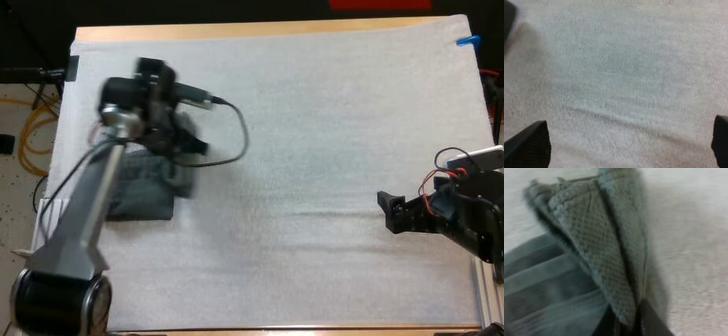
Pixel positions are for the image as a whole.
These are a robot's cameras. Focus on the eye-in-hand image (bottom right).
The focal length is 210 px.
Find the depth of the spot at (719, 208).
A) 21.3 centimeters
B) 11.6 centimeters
A) 21.3 centimeters
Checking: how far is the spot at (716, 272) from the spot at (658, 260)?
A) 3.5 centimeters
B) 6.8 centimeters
B) 6.8 centimeters
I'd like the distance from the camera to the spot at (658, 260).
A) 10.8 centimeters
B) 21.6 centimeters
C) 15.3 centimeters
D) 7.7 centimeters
B) 21.6 centimeters
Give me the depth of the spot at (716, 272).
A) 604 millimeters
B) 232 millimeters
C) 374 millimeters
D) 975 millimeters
B) 232 millimeters
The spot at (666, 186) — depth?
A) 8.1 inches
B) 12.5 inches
A) 8.1 inches
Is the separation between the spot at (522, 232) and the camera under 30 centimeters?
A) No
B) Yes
B) Yes
